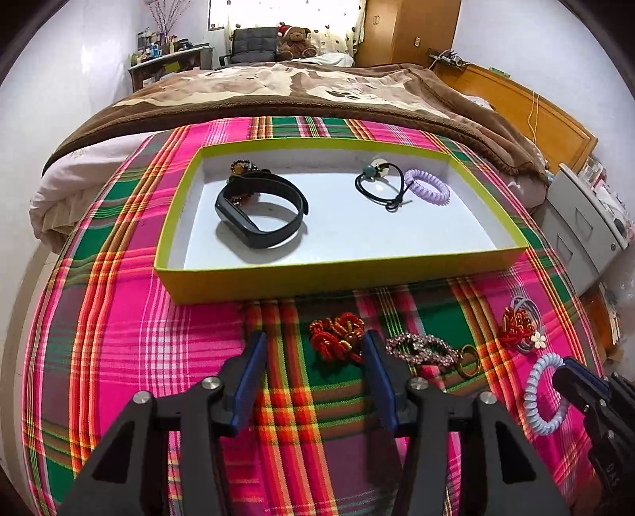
What is the depth separation between the surface at (393,404) and the surface at (106,284), the farther of the two (mm)? 60
Depth ordering question: the surface at (478,237) in front of the surface at (110,235) relative to the camera? no
Quick one: the surface at (263,227) or the surface at (123,332), which is farther out from the camera? surface at (263,227)
54mm — is the surface at (501,379) closer than that to the camera? no
Say how far the surface at (501,379) is from the surface at (478,237). (Unit: mm) 136
